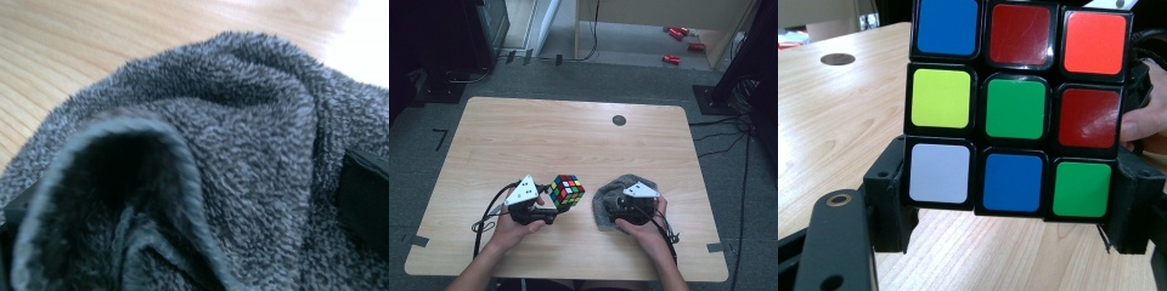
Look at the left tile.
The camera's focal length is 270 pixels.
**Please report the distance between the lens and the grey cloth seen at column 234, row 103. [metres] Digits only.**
0.09

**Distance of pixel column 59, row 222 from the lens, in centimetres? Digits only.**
6

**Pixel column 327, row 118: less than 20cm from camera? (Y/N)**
Y

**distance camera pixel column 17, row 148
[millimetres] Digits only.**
125

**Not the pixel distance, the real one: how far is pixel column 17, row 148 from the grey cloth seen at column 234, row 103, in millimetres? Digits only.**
104

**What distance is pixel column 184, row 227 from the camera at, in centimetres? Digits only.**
8

